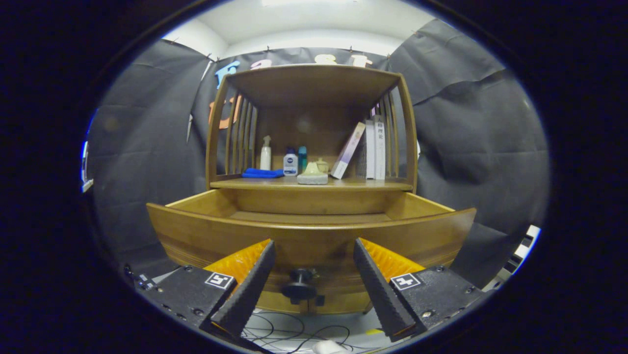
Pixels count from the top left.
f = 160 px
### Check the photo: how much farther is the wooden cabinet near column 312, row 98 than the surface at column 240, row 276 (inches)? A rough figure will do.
Roughly 19in farther from the camera.

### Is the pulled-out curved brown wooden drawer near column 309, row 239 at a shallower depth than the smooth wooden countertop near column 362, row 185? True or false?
True

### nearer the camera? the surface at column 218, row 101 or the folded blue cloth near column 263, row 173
The surface at column 218, row 101, it seems.

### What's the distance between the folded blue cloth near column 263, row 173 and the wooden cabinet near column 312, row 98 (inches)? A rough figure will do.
Around 15in, point to point.

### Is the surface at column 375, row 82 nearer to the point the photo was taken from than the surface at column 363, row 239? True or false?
False

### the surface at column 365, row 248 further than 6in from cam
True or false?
False

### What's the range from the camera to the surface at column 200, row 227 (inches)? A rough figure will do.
5in, roughly.

